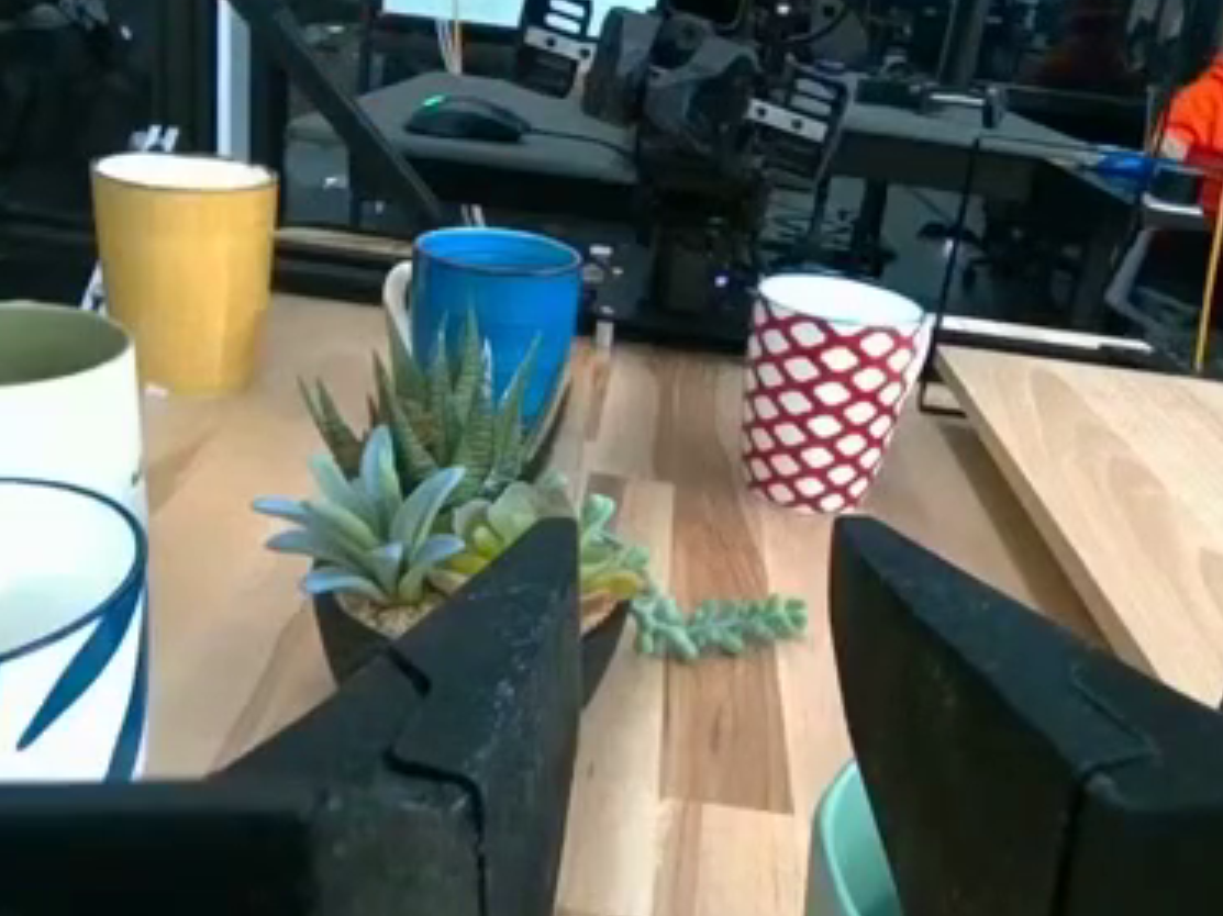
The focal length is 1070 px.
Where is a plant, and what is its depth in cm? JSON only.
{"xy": [367, 535], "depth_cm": 30.0}
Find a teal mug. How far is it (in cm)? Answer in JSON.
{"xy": [848, 907], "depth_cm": 18.2}
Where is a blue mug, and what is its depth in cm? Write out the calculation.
Pixel: (499, 275)
Endpoints: (416, 260), (571, 347)
Size in the image = √((571 - 416)² + (347 - 260)²) = 178 px
Actual size ≈ 8.9 cm
Distance = focal length · actual size / size in the image = 1070 · 8.9 / 178 = 53.5 cm
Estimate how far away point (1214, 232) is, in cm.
228.1
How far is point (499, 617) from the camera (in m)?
0.079
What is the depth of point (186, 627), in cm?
39.1
